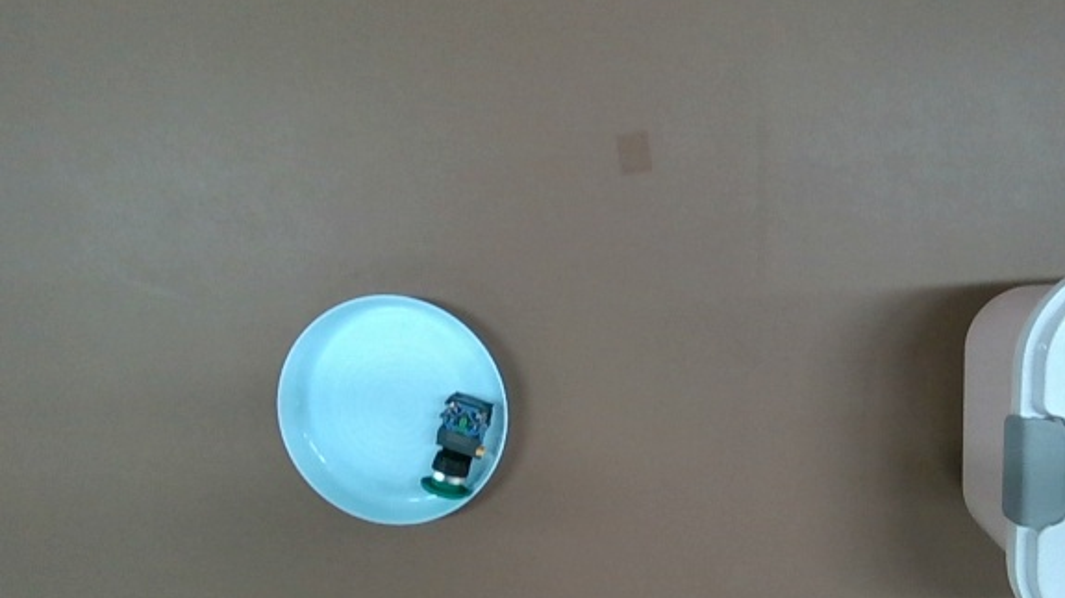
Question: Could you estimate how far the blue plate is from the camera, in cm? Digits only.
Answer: 57.8

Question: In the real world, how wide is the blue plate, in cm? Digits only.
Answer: 18.4

